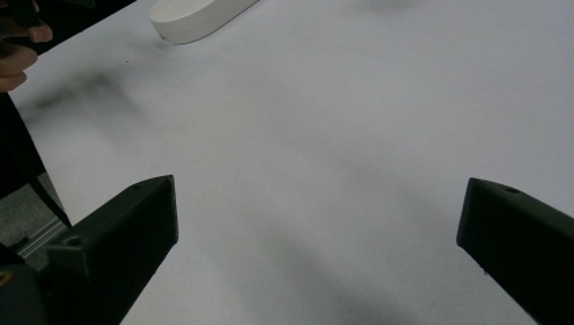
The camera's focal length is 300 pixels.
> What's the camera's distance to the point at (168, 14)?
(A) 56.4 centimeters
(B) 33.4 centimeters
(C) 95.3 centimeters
B
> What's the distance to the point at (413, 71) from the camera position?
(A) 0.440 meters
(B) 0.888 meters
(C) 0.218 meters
C
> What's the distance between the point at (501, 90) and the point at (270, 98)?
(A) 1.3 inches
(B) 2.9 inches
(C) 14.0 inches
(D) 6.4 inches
D
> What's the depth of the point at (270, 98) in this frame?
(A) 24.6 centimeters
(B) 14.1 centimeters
A
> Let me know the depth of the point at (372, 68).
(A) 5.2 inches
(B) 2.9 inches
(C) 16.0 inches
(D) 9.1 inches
D
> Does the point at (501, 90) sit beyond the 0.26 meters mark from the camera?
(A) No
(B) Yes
A
